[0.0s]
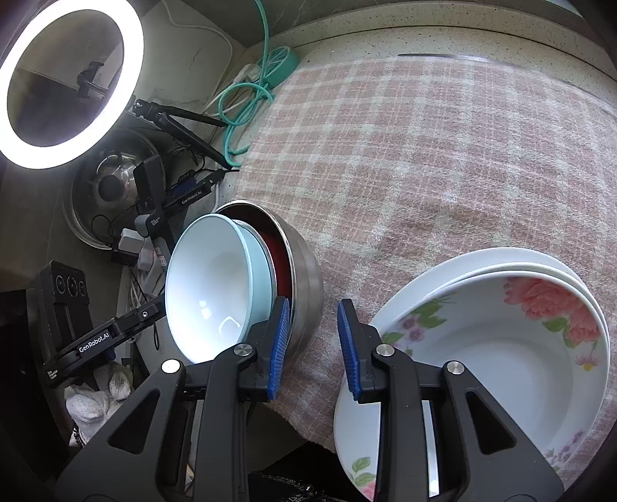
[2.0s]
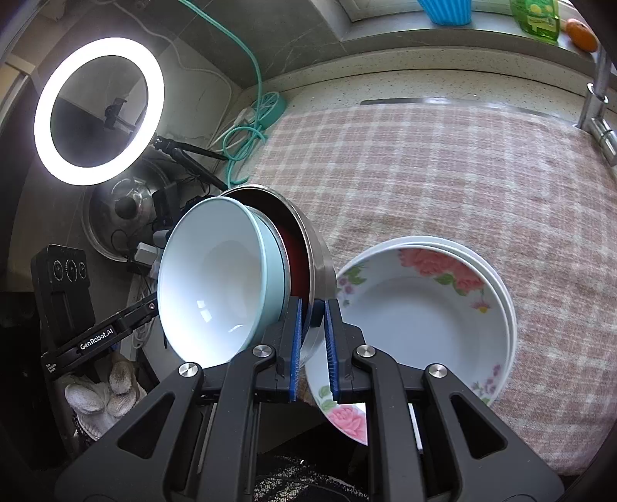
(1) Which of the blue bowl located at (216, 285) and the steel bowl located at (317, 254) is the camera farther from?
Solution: The blue bowl
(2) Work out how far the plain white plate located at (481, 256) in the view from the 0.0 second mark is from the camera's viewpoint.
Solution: 0.113 meters
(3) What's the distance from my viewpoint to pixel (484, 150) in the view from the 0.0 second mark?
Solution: 0.140 meters
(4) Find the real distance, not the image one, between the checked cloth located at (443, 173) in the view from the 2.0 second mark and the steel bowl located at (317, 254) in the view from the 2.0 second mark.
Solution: 0.196 meters
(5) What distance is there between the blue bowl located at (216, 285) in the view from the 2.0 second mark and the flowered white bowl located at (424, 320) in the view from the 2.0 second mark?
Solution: 0.175 meters
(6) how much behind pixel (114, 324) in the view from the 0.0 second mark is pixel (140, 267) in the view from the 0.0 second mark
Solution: 0.280 meters
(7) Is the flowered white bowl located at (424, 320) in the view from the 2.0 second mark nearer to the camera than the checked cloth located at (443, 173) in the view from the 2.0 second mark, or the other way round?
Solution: The flowered white bowl
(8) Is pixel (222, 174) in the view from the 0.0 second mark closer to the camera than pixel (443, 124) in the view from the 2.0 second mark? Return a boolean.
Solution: False
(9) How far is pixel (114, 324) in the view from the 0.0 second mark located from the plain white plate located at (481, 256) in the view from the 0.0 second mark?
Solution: 0.267 meters
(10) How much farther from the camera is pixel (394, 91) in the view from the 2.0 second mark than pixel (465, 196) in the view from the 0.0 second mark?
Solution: 0.194 meters
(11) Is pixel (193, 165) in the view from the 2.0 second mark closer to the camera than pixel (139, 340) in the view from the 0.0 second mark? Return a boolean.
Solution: True
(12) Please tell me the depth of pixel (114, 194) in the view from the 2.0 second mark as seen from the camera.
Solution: 0.516 meters
